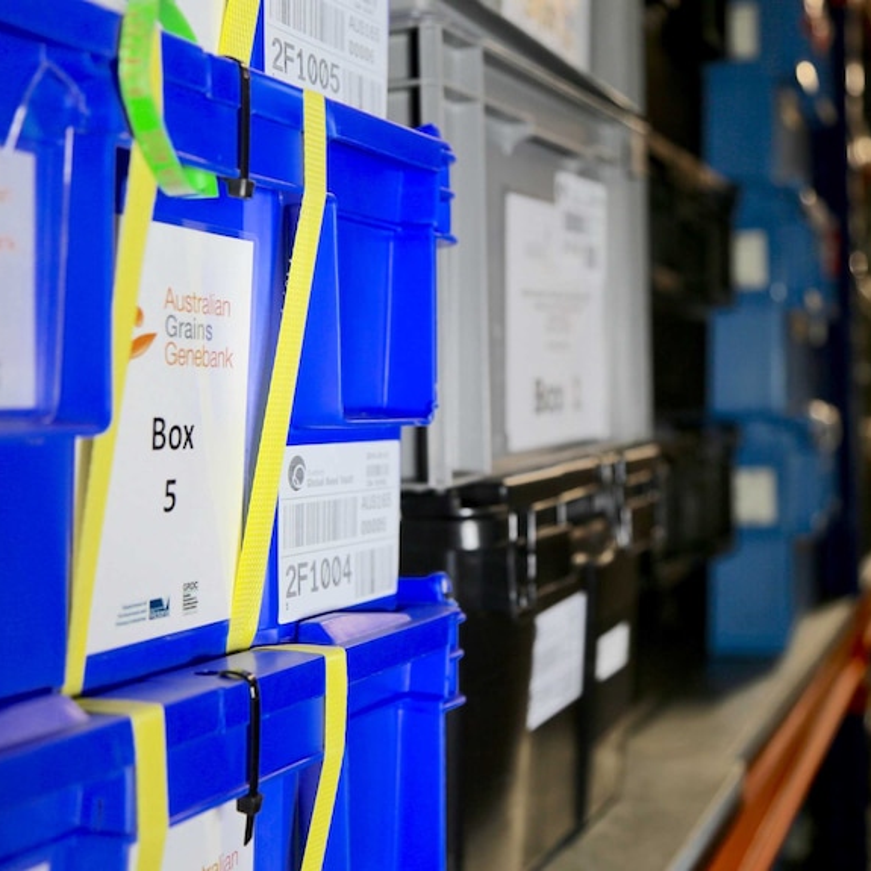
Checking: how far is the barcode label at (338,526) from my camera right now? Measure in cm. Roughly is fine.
102
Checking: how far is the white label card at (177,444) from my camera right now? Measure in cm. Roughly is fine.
89
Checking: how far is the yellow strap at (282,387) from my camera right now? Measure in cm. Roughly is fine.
93
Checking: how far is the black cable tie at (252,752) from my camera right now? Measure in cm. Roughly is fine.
88
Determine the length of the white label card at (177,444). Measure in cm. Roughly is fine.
20
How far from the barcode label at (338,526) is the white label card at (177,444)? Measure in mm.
160
